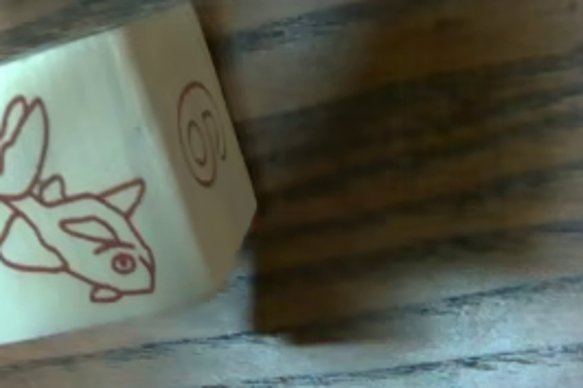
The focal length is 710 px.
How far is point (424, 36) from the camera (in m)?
0.092
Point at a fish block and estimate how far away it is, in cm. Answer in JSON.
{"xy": [73, 161], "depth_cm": 7.3}
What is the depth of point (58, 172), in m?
0.074
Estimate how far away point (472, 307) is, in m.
0.102
